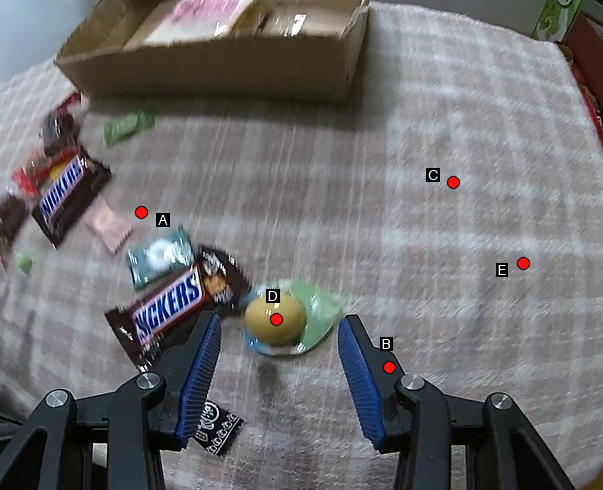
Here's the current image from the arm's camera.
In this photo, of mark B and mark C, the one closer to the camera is mark B.
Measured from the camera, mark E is 160 millimeters away.
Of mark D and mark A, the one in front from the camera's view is mark D.
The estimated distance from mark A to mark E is 250 millimeters.
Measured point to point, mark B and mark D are 73 millimeters apart.
